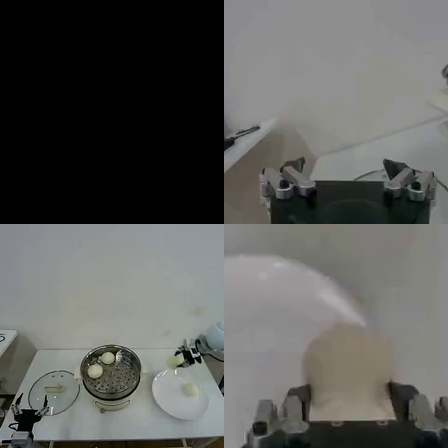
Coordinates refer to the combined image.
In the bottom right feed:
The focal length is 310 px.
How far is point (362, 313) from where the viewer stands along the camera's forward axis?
41.9 cm

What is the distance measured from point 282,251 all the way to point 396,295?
6.96 inches

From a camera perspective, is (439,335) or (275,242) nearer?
(275,242)

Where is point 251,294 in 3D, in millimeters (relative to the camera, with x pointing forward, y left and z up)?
(370, 102, 50)

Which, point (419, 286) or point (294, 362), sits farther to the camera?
point (419, 286)

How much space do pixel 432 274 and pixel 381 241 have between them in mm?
100

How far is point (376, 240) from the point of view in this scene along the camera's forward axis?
44.4cm

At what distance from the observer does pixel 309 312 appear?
0.396 metres

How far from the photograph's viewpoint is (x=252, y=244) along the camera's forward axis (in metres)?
0.383

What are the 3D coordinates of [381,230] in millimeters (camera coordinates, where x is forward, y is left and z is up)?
(446, -66, 155)

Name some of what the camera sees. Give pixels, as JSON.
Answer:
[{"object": "steamed baozi", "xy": [346, 362]}]

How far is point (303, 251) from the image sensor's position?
0.406 meters

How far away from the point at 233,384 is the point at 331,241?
8.86 inches

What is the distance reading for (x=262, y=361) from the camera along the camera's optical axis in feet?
1.262

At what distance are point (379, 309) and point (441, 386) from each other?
16.1cm

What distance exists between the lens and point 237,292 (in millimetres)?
363

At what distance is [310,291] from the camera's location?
1.271ft

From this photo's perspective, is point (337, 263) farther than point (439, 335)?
No
